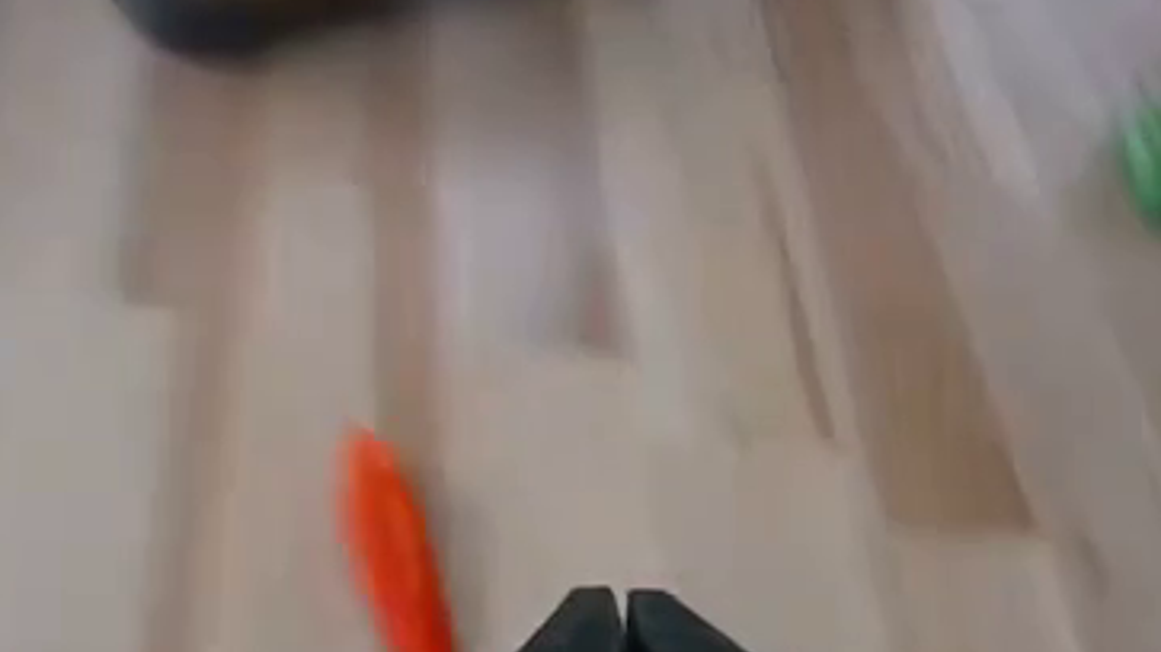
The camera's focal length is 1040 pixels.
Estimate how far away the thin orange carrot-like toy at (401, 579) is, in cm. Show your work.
Real size: about 1.6 cm
Endpoints: (358, 592), (441, 568)
Apparent size = sqrt((441 - 358)^2 + (592 - 568)^2) = 86 px
Distance from the camera = focal length * real size / apparent size = 1040 * 1.6 / 86 = 19.3 cm
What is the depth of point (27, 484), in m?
0.195
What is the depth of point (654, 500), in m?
0.217
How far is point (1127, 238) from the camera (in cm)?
29.0
